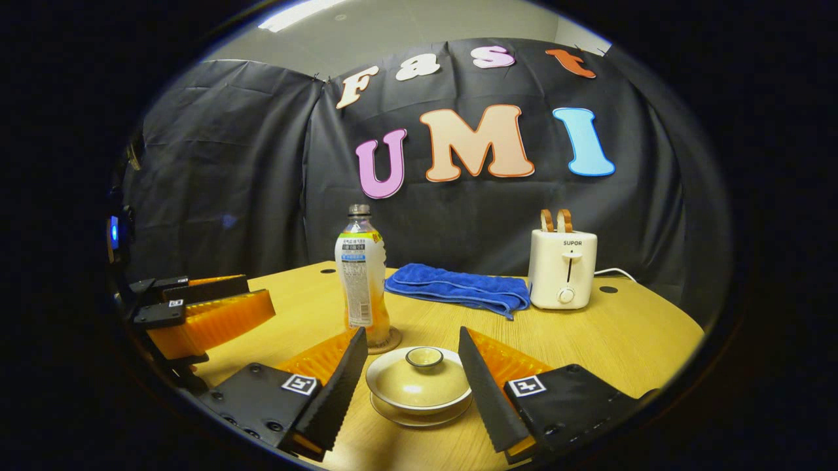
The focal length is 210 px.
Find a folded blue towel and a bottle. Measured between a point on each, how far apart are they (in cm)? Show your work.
Folded blue towel: pixel (458, 288), depth ≈ 44.5 cm
Bottle: pixel (361, 281), depth ≈ 23.0 cm
Difference across the image ≈ 16.4 cm
Depth difference = 44.5 − 23.0 = 21.5 cm
Straight-line distance = √(difference across the image² + depth difference²) = √(16.4² + 21.5²) = 27.0 cm
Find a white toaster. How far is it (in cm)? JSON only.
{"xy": [562, 267], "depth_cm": 31.8}
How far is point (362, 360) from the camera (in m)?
0.12
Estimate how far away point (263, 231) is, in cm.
96.8
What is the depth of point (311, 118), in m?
1.14
